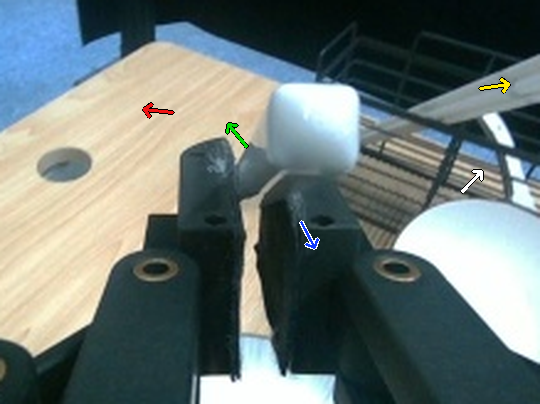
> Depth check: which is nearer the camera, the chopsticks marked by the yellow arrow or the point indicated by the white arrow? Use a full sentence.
Looking at the chopsticks marked by the yellow arrow and the point indicated by the white arrow, what sits nearer the lens is the chopsticks marked by the yellow arrow.
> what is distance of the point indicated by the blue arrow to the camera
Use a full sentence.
Relative to the camera, the point indicated by the blue arrow sits at a depth of 8.0 centimeters.
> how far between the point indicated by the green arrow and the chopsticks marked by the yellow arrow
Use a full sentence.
The direct distance between the point indicated by the green arrow and the chopsticks marked by the yellow arrow works out to 30.5 centimeters.
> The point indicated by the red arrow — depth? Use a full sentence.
Looking through the camera, the point indicated by the red arrow is about 54.7 centimeters away.
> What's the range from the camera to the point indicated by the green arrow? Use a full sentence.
Judging by eye, the point indicated by the green arrow is 54.6 centimeters from the camera.
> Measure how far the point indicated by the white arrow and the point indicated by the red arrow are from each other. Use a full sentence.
Between the point indicated by the white arrow and the point indicated by the red arrow, the distance is 33.2 centimeters.
